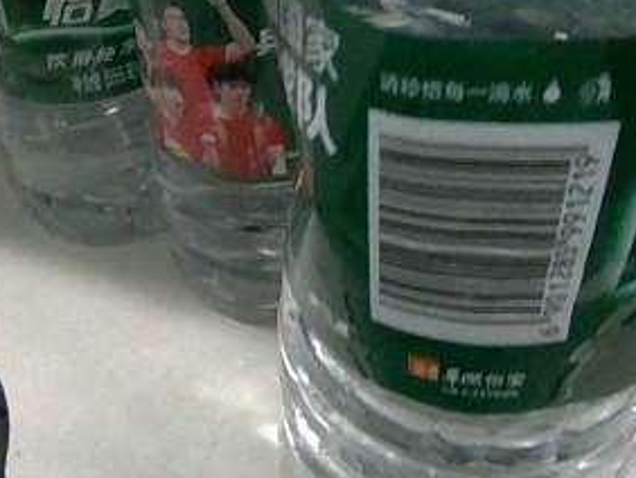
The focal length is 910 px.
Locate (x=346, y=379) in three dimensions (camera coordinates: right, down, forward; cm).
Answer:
(0.4, 1.8, 12.0)

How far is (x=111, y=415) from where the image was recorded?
0.797ft

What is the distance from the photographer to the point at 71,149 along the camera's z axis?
0.827 ft

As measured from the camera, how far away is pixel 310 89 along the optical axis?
0.089 meters

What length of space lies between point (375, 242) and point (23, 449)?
6.81 inches

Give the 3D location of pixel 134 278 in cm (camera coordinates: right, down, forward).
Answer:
(-5.6, 1.2, 27.5)

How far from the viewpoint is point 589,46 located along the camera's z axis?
7.5 centimetres

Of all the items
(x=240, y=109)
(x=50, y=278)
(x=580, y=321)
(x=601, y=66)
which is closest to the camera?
(x=601, y=66)

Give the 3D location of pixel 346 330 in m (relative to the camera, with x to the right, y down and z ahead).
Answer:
(0.003, 0.011, 0.112)

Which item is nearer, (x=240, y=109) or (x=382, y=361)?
(x=382, y=361)

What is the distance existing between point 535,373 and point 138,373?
0.167m

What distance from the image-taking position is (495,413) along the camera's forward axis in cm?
11.0

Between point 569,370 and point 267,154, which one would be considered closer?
point 569,370

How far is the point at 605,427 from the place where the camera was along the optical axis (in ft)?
0.406

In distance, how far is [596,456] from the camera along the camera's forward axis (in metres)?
0.130

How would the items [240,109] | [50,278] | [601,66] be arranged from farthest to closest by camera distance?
[50,278] > [240,109] > [601,66]

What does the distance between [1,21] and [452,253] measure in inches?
6.58

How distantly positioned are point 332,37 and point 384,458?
0.068m

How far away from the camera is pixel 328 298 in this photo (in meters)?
0.111

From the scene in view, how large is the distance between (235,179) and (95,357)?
76 millimetres

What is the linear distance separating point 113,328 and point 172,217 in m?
0.041

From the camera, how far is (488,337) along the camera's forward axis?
0.329 feet

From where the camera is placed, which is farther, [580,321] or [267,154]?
[267,154]
